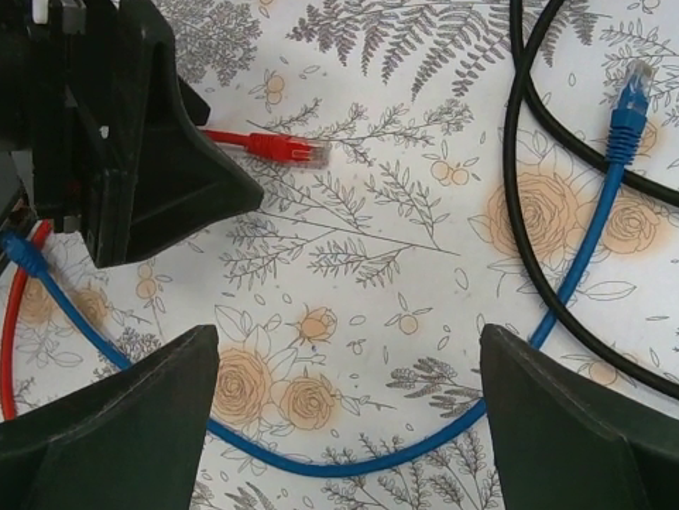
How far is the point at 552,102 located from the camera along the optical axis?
260mm

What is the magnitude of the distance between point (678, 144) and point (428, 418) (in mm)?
167

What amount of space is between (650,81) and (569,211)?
6.3 cm

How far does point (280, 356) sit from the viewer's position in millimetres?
286

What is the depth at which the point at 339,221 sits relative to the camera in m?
0.285

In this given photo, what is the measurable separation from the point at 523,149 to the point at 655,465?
22.0 centimetres

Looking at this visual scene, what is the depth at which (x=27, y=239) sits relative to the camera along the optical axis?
345mm

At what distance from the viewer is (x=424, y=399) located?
0.261m

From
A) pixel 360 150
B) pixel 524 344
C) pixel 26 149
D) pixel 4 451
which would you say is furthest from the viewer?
pixel 360 150

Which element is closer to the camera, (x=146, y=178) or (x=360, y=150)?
(x=146, y=178)

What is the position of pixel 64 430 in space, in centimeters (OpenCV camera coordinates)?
(-3.9, 2.5, 7.9)

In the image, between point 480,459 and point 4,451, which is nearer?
point 4,451

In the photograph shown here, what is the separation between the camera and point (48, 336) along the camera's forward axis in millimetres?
333

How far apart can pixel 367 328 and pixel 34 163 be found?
0.522 feet

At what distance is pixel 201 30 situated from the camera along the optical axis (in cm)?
32.7

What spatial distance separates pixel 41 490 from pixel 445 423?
214 millimetres

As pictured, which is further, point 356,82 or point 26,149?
point 356,82

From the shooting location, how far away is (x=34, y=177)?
197mm

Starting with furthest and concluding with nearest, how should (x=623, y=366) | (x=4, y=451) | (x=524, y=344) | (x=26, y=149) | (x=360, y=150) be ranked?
(x=360, y=150) → (x=623, y=366) → (x=26, y=149) → (x=524, y=344) → (x=4, y=451)

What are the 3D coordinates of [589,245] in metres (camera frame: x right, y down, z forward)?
(0.110, -0.004, 0.240)

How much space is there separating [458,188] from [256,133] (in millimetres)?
115

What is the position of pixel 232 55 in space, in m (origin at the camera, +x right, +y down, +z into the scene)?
(-0.061, -0.113, 0.318)

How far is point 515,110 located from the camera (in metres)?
0.255
